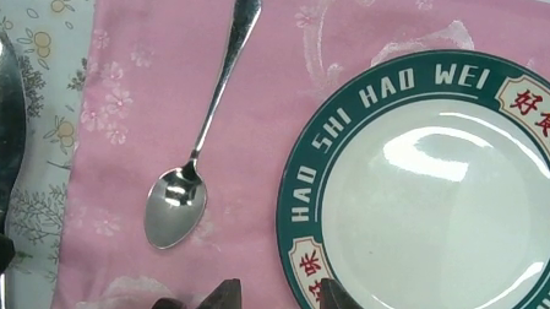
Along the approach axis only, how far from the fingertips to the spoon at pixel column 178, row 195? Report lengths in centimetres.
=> Around 12.9 centimetres
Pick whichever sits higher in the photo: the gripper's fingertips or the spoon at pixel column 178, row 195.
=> The spoon at pixel column 178, row 195
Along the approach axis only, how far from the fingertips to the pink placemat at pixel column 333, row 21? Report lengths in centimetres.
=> Around 20.9 centimetres
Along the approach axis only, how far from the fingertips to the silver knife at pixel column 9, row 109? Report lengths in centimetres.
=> Around 18.2 centimetres
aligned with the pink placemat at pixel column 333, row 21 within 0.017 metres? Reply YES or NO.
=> NO
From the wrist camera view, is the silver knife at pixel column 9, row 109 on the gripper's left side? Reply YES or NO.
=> YES
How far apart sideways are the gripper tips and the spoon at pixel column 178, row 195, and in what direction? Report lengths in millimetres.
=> Left: 65 millimetres
